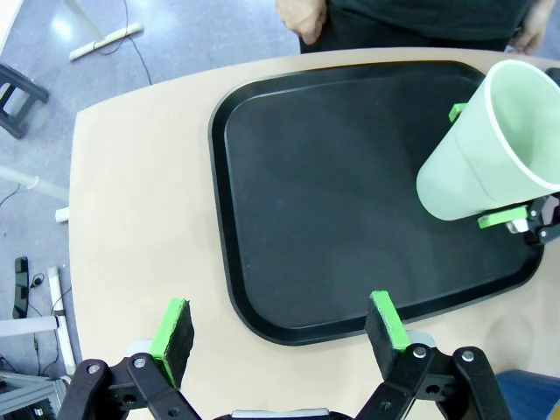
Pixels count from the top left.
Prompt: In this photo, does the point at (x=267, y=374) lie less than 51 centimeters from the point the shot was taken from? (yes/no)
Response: yes

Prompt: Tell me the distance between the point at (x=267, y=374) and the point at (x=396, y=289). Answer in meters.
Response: 0.146 meters

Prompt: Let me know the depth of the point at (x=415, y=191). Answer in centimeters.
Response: 29.3 centimeters

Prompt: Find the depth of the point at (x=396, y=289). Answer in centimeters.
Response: 27.7 centimeters

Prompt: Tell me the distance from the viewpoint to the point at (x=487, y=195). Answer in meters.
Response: 0.183 meters

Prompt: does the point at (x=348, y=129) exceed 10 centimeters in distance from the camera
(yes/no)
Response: yes

